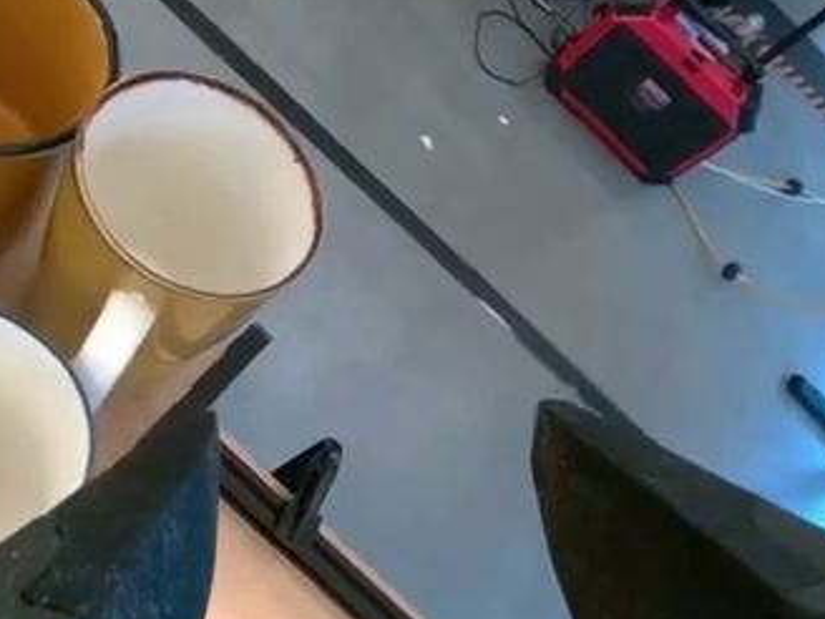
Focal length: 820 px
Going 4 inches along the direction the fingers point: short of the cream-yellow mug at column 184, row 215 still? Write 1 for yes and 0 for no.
1
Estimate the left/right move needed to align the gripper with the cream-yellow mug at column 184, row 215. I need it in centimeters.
Roughly 5.1 centimeters to the left.
